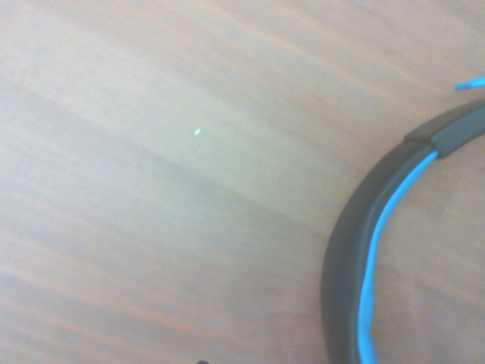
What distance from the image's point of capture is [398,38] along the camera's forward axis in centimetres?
19.3

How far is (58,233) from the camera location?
164mm

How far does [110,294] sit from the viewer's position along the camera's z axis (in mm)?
168

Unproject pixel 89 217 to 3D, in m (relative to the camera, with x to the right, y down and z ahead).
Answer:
(-0.055, 0.013, 0.166)

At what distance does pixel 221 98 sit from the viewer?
0.587 feet

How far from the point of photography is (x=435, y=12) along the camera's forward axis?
7.70 inches

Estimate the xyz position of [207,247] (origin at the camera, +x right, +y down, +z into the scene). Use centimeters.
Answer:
(-1.4, 2.5, 17.9)

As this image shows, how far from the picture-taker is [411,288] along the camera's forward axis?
0.653 feet

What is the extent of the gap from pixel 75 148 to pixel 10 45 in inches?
1.62

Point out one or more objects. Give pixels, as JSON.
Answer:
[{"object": "blue-trimmed headband", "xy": [356, 257]}]

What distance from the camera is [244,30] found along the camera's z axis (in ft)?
0.597

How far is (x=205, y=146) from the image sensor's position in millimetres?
176

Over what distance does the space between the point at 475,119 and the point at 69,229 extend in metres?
0.156

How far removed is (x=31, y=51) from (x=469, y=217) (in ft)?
0.615

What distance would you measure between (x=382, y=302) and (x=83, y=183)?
13.1 centimetres
